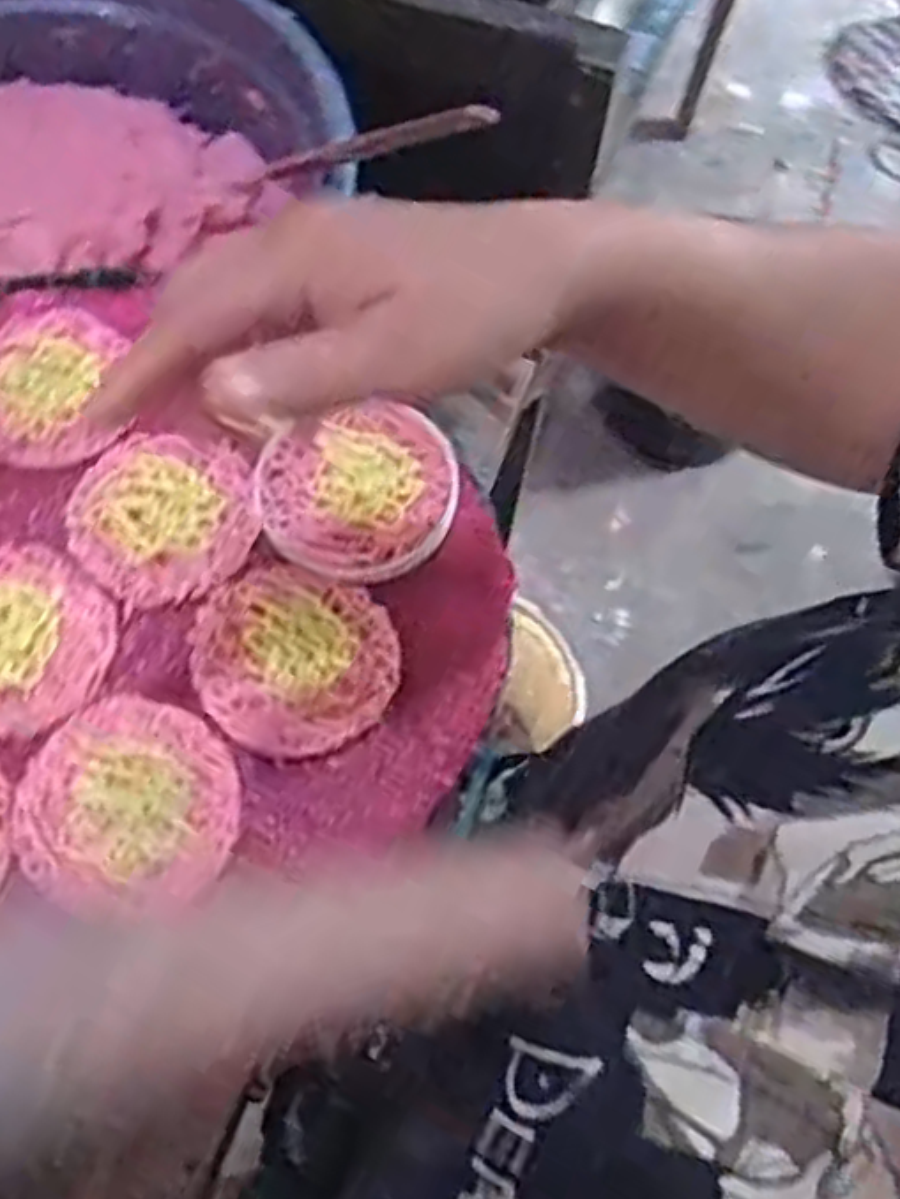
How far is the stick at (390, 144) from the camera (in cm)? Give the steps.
Edges: (253, 181), (497, 114)
True size ≈ 14.0 cm
Size in pixels = √((497 − 253)² + (181 − 114)²) = 253 px
Focal length ≈ 1110 px
Depth = focal length × true size ÷ size in pixels = 1110 × 14.0 ÷ 253 = 61.4 cm
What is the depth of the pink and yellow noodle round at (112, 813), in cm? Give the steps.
Edges: (13, 800), (241, 800)
True size ≈ 8.4 cm
Size in pixels = 241 − 13 = 228 px
Depth = focal length × true size ÷ size in pixels = 1110 × 8.4 ÷ 228 = 40.9 cm
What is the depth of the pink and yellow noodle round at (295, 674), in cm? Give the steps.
Edges: (189, 662), (401, 662)
True size ≈ 8.4 cm
Size in pixels = 401 − 189 = 212 px
Depth = focal length × true size ÷ size in pixels = 1110 × 8.4 ÷ 212 = 44.0 cm
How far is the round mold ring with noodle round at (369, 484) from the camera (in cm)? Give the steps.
Edges: (255, 487), (461, 487)
True size ≈ 8.8 cm
Size in pixels = 461 − 255 = 206 px
Depth = focal length × true size ÷ size in pixels = 1110 × 8.8 ÷ 206 = 47.4 cm
